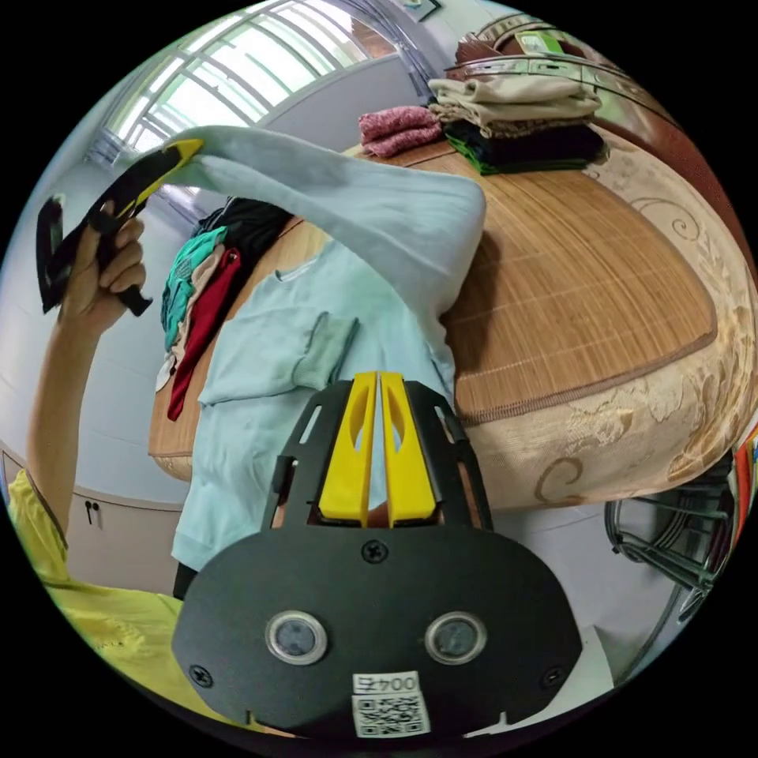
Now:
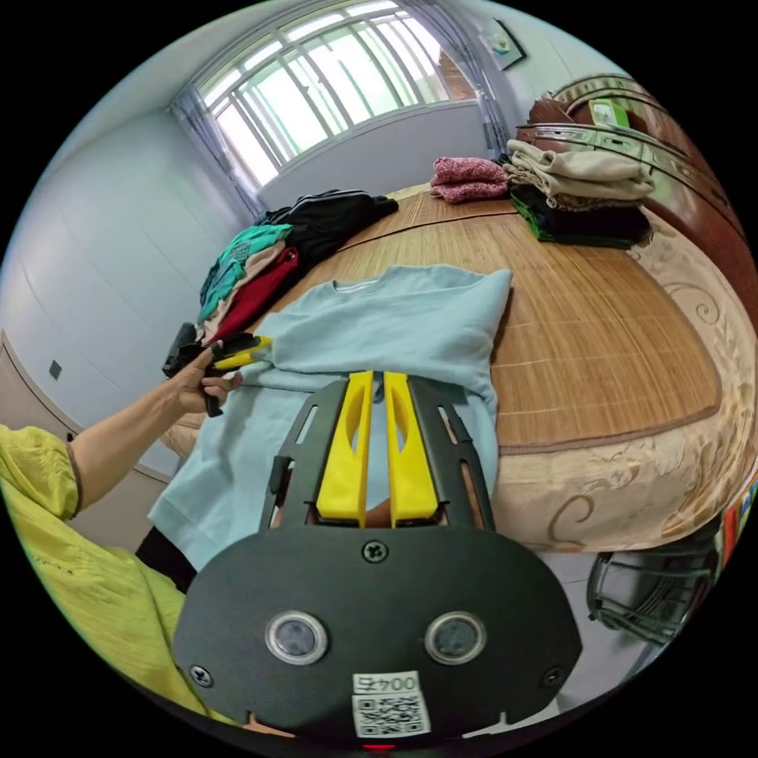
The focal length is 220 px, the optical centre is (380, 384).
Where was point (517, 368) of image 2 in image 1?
[472, 322]
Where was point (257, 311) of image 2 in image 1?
[215, 323]
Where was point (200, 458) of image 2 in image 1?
[200, 483]
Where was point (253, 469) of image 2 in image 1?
[243, 483]
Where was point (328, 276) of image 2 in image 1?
[272, 267]
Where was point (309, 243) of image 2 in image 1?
[248, 238]
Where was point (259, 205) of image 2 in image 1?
[197, 213]
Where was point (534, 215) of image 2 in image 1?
[472, 150]
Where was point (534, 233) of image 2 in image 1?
[476, 168]
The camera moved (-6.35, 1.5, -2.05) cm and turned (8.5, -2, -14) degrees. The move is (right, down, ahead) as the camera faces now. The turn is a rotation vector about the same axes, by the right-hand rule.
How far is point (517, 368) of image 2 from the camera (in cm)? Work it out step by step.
Match in image 1: (472, 322)
Lens distortion: too large to triangulate
Depth by eye: about 28.7 cm
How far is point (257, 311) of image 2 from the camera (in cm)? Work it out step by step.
Match in image 1: (215, 323)
Lens distortion: too large to triangulate
Depth by eye: about 80.6 cm
